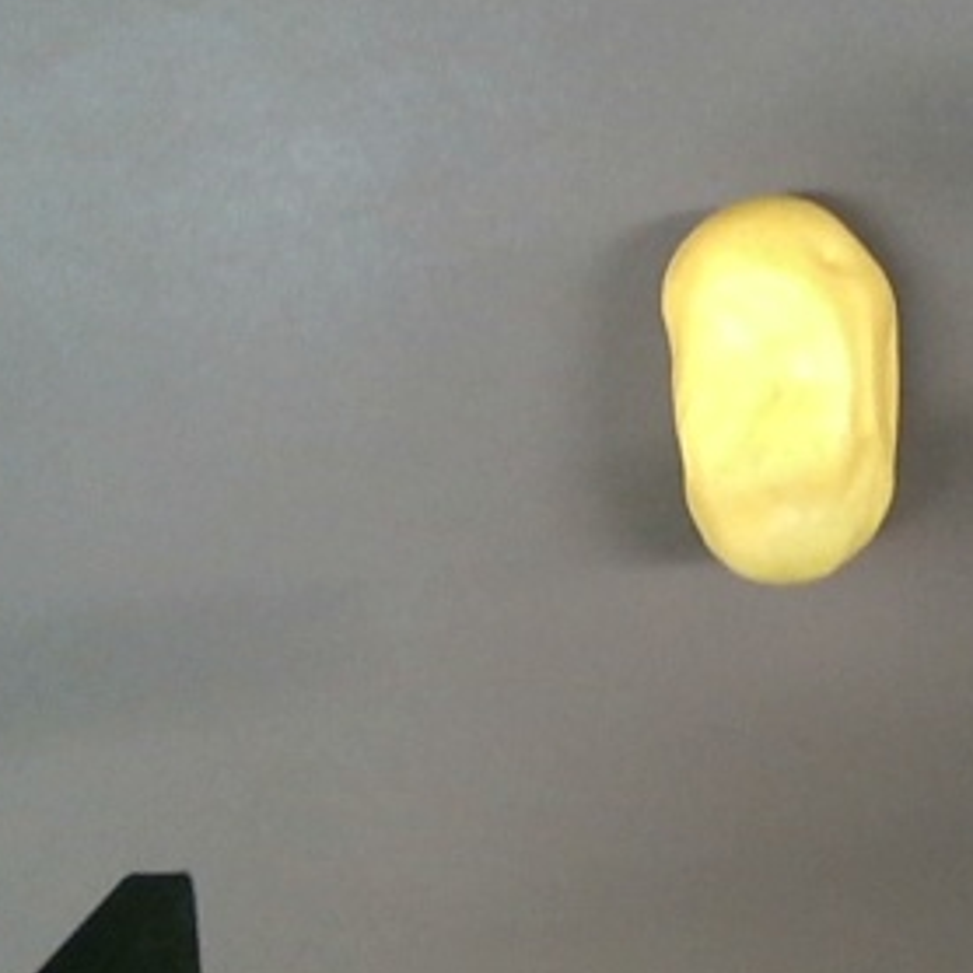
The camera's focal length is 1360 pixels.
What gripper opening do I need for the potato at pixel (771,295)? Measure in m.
Around 0.052 metres, I'd say.
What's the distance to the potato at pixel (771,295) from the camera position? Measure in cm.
Estimated at 29.8 centimetres.
